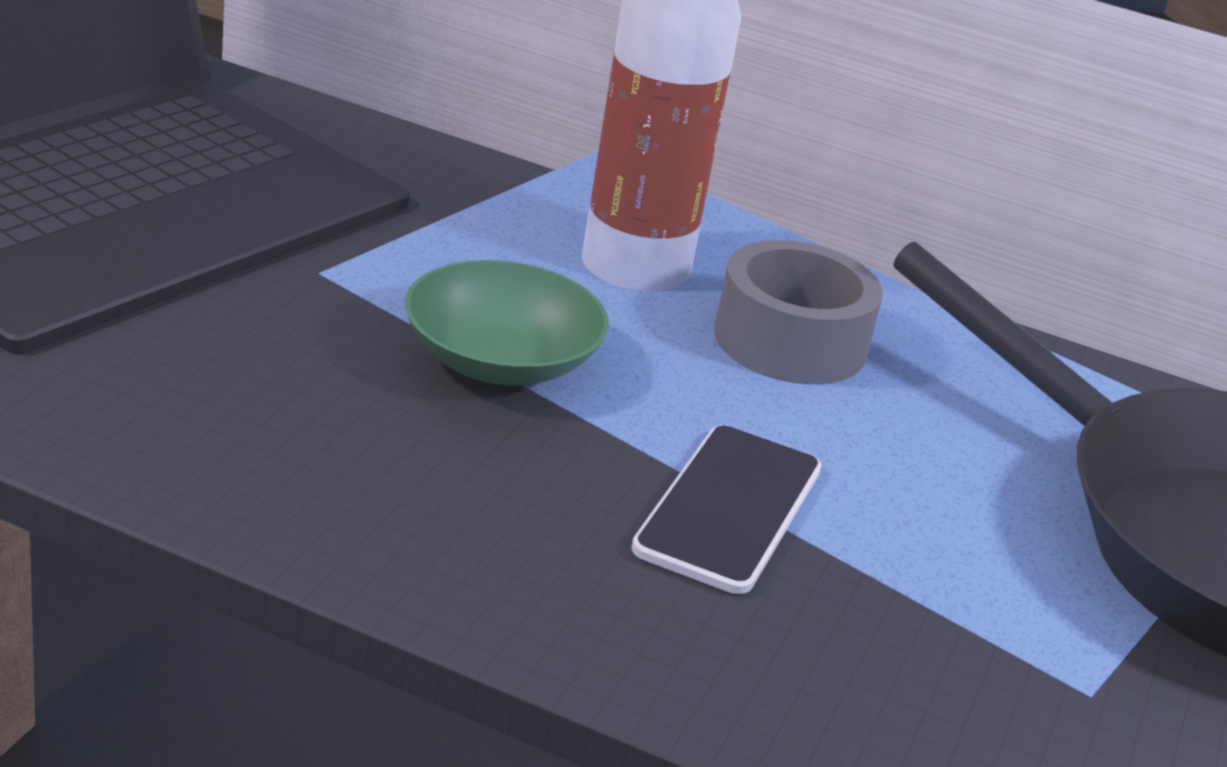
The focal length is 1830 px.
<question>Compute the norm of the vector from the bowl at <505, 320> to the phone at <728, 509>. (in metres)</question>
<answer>0.22 metres.</answer>
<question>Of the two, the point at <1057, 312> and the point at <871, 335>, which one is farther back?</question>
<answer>The point at <1057, 312>.</answer>
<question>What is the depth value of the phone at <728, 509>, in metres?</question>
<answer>1.01 metres.</answer>
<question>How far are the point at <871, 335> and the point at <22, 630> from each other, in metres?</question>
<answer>1.06 metres.</answer>
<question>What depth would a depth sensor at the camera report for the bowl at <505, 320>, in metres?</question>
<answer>1.15 metres.</answer>
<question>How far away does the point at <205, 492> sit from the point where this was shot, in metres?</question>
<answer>0.97 metres.</answer>
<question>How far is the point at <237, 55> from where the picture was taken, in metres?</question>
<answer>1.87 metres.</answer>
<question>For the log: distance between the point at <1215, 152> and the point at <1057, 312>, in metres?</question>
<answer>0.20 metres.</answer>
